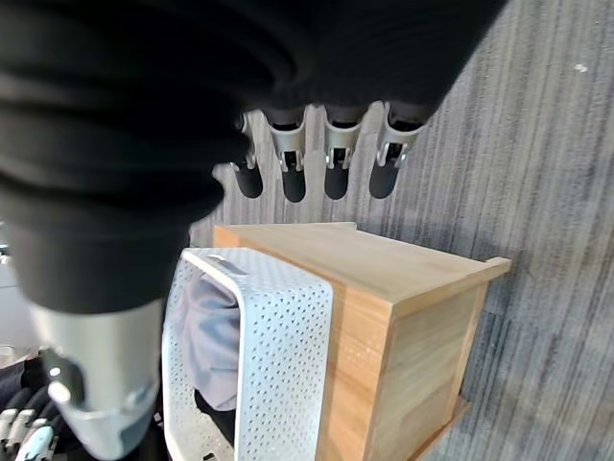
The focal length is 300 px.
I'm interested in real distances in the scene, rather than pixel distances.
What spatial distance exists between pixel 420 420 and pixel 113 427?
517 millimetres

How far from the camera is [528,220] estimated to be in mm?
545

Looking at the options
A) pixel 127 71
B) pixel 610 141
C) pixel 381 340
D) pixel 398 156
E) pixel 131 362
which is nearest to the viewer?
pixel 127 71

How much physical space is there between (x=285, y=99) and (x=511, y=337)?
2.281ft

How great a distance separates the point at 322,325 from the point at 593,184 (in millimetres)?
500

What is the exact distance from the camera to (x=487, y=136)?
22.56 inches

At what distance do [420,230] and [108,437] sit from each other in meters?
0.688

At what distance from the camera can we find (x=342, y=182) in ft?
0.591

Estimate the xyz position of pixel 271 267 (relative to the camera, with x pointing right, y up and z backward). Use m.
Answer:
(-0.026, -0.027, -0.362)

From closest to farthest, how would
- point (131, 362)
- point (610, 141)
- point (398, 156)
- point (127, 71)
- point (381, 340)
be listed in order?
1. point (127, 71)
2. point (131, 362)
3. point (398, 156)
4. point (381, 340)
5. point (610, 141)

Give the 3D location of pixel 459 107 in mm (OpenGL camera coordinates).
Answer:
(329, 272, -600)

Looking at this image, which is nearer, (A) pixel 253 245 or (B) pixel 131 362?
(B) pixel 131 362

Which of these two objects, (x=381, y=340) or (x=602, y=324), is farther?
(x=602, y=324)

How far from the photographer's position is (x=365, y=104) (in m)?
0.077

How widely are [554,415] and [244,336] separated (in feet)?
2.079

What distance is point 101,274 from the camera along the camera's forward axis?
6.0 centimetres

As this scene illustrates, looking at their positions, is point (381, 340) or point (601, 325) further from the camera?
point (601, 325)

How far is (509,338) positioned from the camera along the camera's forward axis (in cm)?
58.5

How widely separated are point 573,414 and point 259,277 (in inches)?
24.75

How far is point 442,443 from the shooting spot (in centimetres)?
70.1

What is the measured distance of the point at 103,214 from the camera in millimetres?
54

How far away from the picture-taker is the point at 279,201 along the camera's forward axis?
1.031 meters

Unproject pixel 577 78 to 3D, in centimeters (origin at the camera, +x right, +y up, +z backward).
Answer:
(45.4, 26.6, -47.6)
